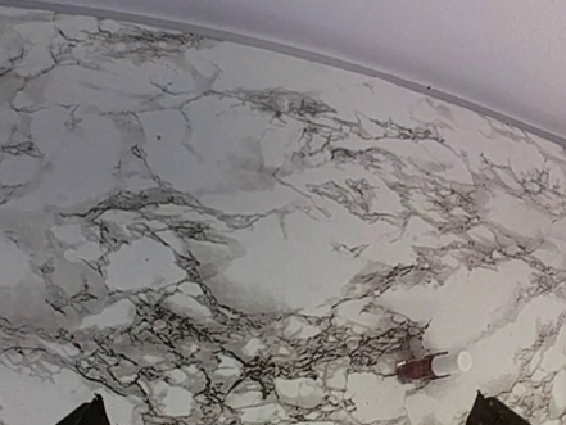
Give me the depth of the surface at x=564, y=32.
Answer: Relative to the camera, the surface at x=564, y=32 sits at a depth of 43.2 cm.
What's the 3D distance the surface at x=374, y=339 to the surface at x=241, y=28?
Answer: A string stretched from the surface at x=374, y=339 to the surface at x=241, y=28 would measure 33.9 cm.
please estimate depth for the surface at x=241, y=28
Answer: Seen from the camera, the surface at x=241, y=28 lies at a depth of 43.8 cm.
